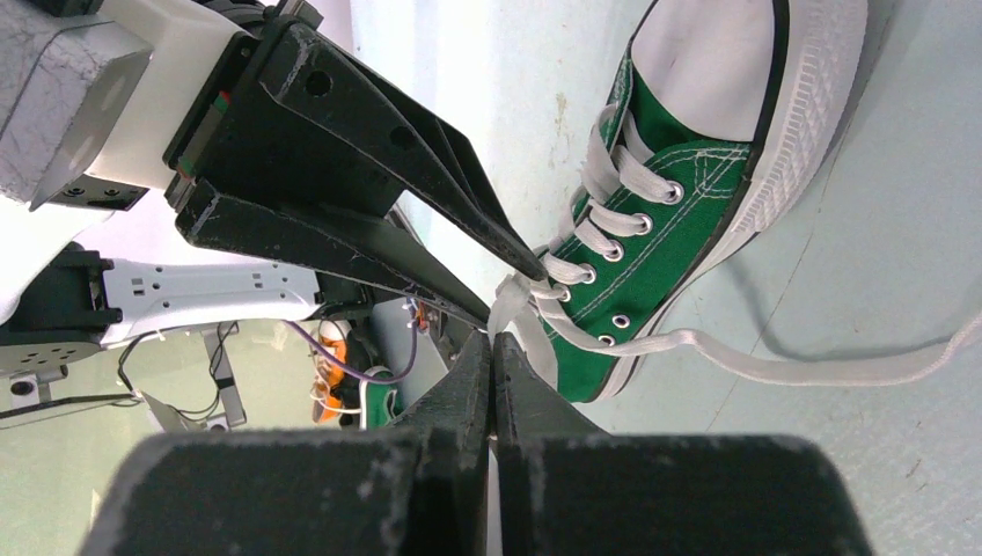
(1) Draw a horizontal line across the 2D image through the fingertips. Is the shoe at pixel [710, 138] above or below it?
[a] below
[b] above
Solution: b
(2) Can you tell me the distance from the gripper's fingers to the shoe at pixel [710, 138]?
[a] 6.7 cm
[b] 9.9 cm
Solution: b
